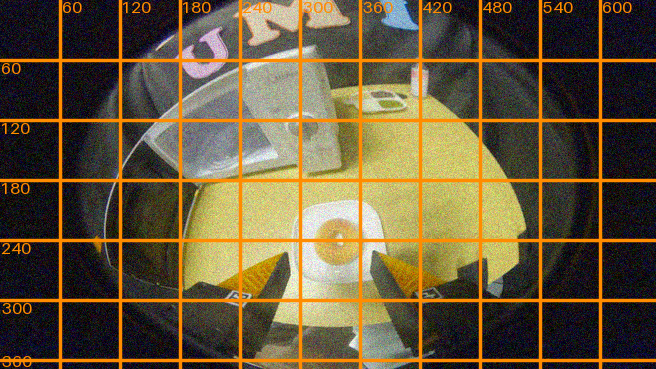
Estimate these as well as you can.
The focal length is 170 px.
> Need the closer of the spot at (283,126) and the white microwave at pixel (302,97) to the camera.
The white microwave at pixel (302,97).
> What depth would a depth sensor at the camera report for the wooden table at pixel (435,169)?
272 millimetres.
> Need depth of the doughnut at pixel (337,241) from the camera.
233 millimetres.
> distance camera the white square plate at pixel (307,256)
239 millimetres.
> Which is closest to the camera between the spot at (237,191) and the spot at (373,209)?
The spot at (373,209).
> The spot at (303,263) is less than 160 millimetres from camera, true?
No.
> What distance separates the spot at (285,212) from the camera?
294 millimetres.
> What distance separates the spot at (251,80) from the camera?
134 millimetres.
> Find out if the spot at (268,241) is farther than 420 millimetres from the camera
No.
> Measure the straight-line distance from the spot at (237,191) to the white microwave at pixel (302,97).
289 millimetres.
